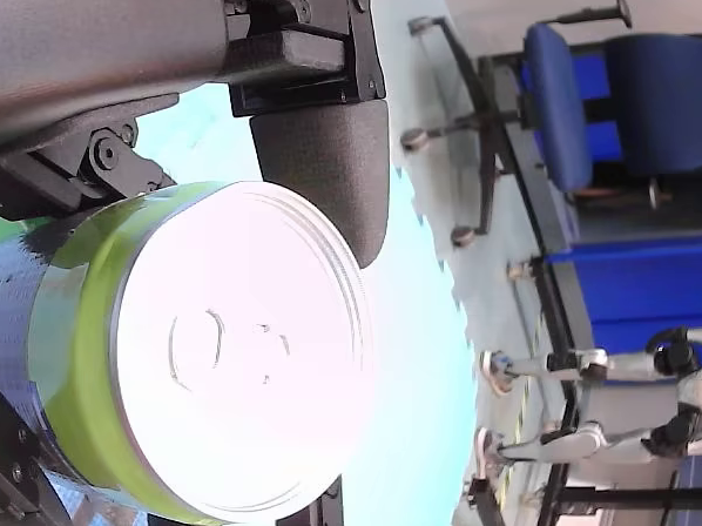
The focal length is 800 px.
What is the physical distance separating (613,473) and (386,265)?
2433 mm

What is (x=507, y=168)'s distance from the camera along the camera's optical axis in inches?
96.88

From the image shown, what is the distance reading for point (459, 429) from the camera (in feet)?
2.586

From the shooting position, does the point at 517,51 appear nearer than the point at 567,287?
Yes

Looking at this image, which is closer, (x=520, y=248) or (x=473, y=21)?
(x=473, y=21)

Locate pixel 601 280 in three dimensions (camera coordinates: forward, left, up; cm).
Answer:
(290.0, -97.0, -5.5)

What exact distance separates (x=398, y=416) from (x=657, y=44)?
1705 millimetres

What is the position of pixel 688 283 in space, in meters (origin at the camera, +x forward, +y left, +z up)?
(2.756, -1.307, -0.060)

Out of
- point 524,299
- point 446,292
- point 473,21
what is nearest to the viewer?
point 446,292

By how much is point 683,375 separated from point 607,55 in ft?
3.053

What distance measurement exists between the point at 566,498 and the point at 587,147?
122.4 cm

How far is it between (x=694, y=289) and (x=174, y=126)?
274.5 cm

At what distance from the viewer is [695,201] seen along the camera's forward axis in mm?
2627

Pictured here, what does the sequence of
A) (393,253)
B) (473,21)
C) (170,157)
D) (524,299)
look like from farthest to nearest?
(524,299) > (473,21) > (393,253) > (170,157)

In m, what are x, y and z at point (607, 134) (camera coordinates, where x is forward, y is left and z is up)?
(2.312, -0.809, 0.410)

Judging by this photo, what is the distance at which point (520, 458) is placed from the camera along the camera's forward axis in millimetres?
2222

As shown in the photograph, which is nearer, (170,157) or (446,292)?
(170,157)

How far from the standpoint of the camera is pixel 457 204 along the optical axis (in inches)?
87.08

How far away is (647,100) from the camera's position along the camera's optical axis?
1998 millimetres

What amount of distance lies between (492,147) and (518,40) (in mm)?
457

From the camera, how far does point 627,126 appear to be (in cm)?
208.6

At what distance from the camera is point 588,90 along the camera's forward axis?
2216 millimetres

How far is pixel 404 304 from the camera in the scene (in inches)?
26.83
